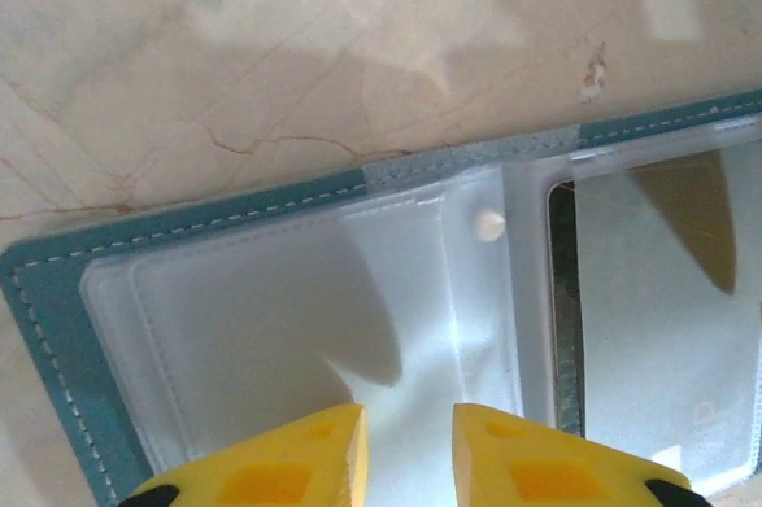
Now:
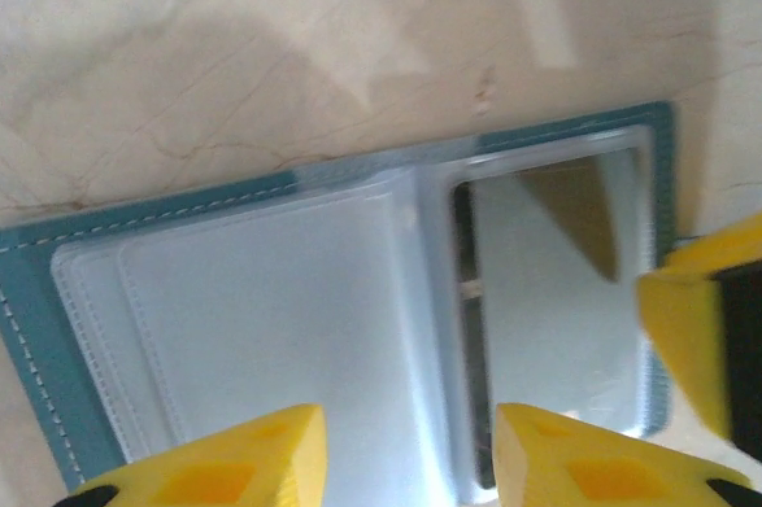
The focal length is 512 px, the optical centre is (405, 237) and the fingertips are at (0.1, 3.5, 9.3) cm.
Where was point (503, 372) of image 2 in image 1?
[596, 403]
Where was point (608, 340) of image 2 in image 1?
[722, 367]
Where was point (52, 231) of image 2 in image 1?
[88, 241]
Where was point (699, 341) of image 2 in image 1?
out of view
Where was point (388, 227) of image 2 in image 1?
[465, 236]
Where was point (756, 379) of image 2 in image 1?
out of view
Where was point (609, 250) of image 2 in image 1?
[730, 262]
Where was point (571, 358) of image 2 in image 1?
[678, 387]
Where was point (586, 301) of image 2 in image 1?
[699, 321]
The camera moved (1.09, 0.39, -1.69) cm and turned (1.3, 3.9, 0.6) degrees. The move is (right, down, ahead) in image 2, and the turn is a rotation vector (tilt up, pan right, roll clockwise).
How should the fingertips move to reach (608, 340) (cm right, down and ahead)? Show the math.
Same point in image 1: (722, 367)
Lens distortion: small
Corrected for the turn = (722, 367) rotated by (-1.3, -3.9, -0.6) degrees = (679, 371)
Shift in x = 679 - 608 = 71 px
Pixels from centre = 679 - 405 = 274 px
Depth = (focal length * move right - pixels from centre * move ahead) / shift = (512 * 1.09 - 274 * (-1.69)) / 71 = (558.08 - (-463.06)) / 71 = 1021.14 / 71 = 14.4 cm
Right of the camera = (x - centre x) * depth / focal length = (608 - 405) * 14.4 / 512 = 5.7 cm
Down from the camera = (y - centre y) * depth / focal length = (340 - 237) * 14.4 / 512 = 2.9 cm
Offset = (right, down, depth) - fingertips = (5.7, 2.9, 14.4) - (0.1, 3.5, 9.3) = (5.6, -0.6, 5.1) cm
Between the fingers? no
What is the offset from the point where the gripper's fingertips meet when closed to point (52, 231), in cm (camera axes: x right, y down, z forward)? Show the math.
Same point in image 1: (88, 241)
Lens distortion: small
Corrected for the turn = (88, 241) rotated by (-1.3, -3.9, -0.6) degrees = (38, 257)
Shift in y = 257 - 231 = 26 px
Pixels from centre = 257 - 237 = 20 px
Depth = (focal length * move down - pixels from centre * move ahead) / shift = (512 * 0.39 - 20 * (-1.69)) / 26 = (199.68 - (-33.8)) / 26 = 233.48 / 26 = 9.0 cm
Right of the camera = (x - centre x) * depth / focal length = (52 - 405) * 9.0 / 512 = -6.2 cm
Down from the camera = (y - centre y) * depth / focal length = (231 - 237) * 9.0 / 512 = -0.1 cm
Offset = (right, down, depth) - fingertips = (-6.2, -0.1, 9.0) - (0.1, 3.5, 9.3) = (-6.3, -3.6, -0.3) cm
Between the fingers? no
